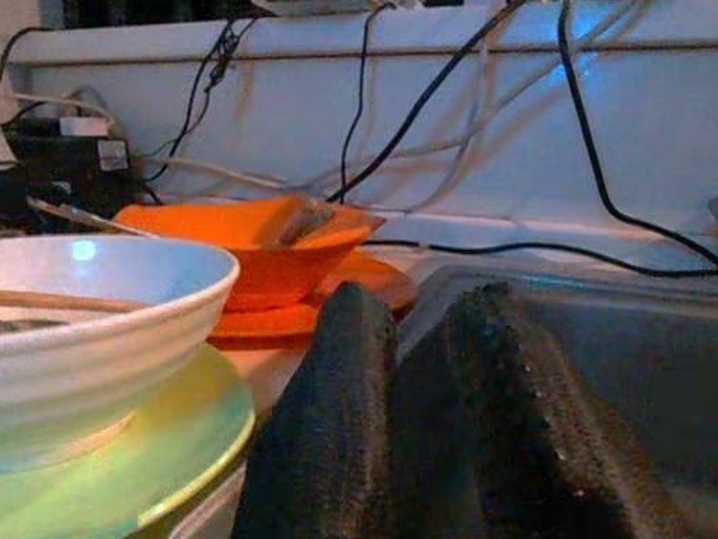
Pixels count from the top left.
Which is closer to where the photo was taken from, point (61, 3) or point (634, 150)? point (634, 150)
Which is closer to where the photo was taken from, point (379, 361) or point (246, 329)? point (379, 361)
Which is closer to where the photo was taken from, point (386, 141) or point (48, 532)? point (48, 532)
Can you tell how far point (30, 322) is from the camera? 248 millimeters
